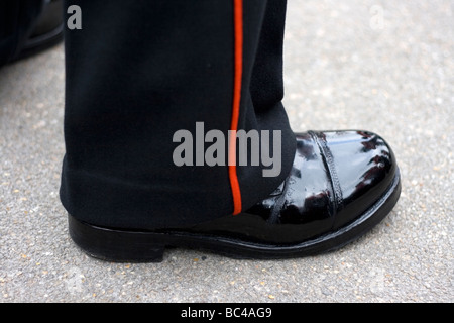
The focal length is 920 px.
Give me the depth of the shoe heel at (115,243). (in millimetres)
approx. 810 millimetres
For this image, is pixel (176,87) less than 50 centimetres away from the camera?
no
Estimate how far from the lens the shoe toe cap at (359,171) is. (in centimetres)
approx. 83.8 centimetres
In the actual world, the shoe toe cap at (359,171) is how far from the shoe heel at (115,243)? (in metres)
approx. 0.231 metres
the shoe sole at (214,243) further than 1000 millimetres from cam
no
